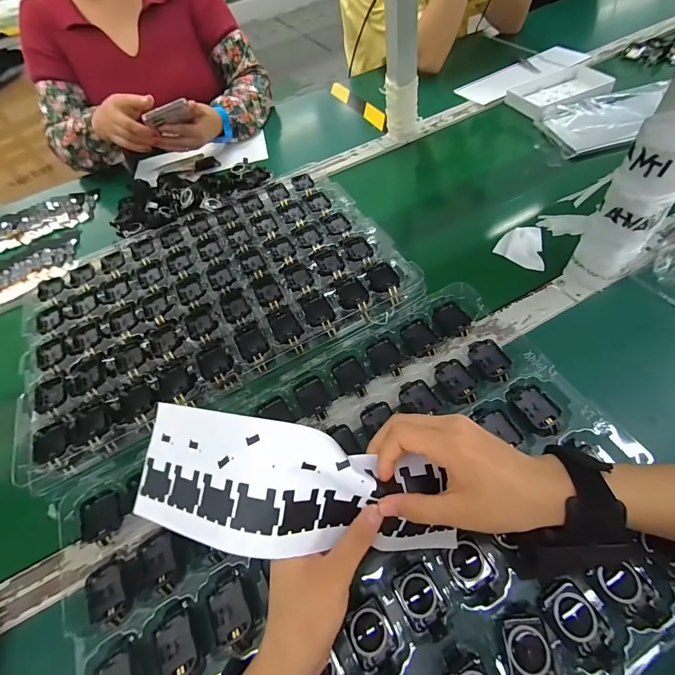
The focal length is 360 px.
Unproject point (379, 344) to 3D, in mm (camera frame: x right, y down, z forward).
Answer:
(49, 6, 424)

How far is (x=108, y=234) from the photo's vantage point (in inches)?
26.05

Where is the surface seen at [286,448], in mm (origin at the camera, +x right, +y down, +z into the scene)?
(-35, 76, 260)

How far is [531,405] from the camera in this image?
1.199 feet

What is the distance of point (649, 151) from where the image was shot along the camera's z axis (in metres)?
0.30

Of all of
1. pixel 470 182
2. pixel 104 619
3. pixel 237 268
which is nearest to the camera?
pixel 104 619

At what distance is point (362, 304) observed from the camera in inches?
17.48

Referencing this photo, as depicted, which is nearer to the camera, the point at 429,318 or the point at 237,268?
the point at 429,318

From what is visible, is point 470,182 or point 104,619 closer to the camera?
point 104,619

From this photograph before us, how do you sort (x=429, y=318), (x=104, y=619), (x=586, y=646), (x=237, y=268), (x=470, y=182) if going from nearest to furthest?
(x=586, y=646), (x=104, y=619), (x=429, y=318), (x=237, y=268), (x=470, y=182)

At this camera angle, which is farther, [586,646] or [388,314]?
[388,314]

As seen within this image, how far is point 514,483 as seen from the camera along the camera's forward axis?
246mm

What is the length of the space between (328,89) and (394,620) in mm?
986

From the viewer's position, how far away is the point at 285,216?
1.835 ft

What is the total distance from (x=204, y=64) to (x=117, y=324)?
613 mm

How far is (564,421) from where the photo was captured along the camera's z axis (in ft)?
1.14

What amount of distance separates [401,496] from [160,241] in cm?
51.7

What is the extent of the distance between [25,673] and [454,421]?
42.6 centimetres

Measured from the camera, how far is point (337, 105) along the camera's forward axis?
2.784ft

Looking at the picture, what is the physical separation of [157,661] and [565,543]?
0.32 meters

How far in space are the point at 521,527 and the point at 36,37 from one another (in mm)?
1049

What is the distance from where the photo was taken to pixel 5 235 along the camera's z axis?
2.215 ft

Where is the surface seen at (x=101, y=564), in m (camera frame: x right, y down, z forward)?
(-0.211, 0.201, 0.344)
